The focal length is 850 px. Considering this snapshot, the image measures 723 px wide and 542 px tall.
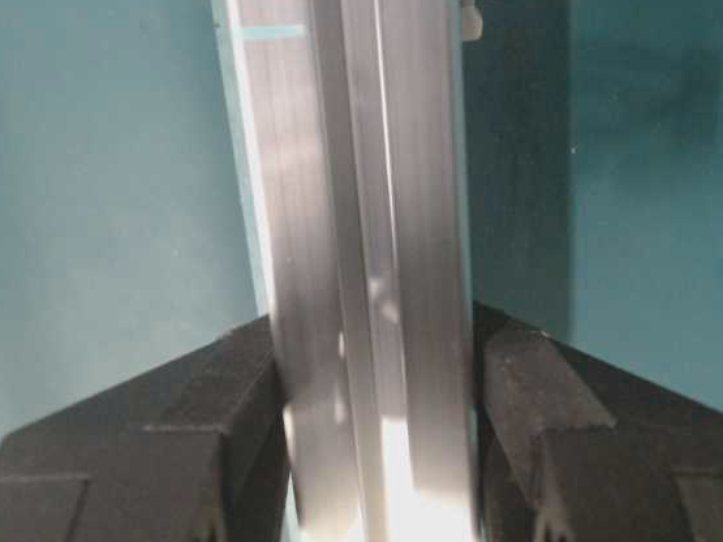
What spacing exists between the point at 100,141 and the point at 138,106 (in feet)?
0.04

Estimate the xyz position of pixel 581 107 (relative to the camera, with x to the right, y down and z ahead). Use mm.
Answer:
(46, -34, 177)

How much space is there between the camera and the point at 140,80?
181 mm

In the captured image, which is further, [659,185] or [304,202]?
[659,185]

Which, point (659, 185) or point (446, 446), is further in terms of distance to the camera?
point (659, 185)

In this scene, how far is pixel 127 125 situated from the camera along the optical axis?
0.18m

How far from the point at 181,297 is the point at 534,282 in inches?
3.28

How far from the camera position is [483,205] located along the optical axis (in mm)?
187

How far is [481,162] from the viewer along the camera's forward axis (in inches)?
7.19

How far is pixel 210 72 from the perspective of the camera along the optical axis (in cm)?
17.7

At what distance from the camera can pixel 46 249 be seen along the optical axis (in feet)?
0.64

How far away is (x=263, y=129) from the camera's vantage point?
0.11 m

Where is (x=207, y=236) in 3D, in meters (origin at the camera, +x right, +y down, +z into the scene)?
(-0.036, -0.008, 0.197)

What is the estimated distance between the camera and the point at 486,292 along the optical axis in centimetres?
19.5

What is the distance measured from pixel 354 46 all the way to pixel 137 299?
10.9 centimetres

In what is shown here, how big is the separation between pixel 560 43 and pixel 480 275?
5.4 centimetres

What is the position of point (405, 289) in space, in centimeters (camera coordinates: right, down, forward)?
(0.6, 0.3, 12.0)

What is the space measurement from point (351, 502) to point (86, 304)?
0.10 meters

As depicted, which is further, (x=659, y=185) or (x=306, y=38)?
(x=659, y=185)

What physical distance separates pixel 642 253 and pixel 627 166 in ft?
0.07

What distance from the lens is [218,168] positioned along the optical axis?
0.619 feet
